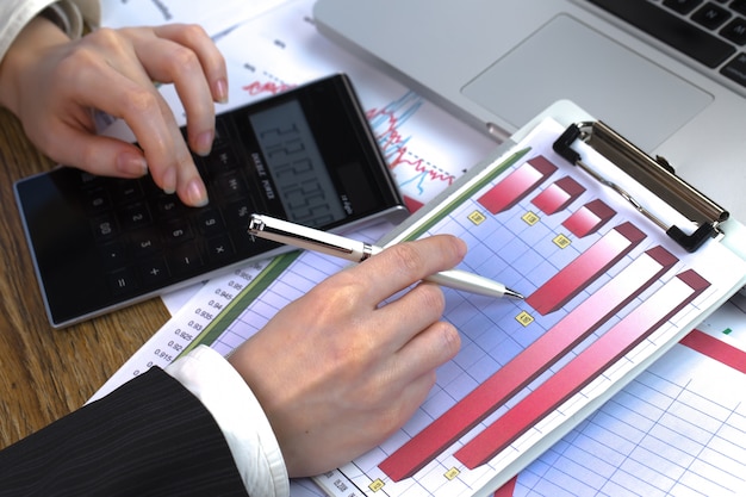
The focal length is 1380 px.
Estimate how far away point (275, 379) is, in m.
0.598
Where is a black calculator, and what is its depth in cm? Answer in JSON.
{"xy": [212, 238], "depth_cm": 68.4}
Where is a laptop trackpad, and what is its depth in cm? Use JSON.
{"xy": [588, 82], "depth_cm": 71.7}
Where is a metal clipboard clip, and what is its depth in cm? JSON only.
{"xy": [647, 179], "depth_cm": 65.1}
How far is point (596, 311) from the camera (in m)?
0.622
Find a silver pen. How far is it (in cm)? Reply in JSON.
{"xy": [364, 253], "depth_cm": 62.1}
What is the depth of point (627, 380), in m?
0.604
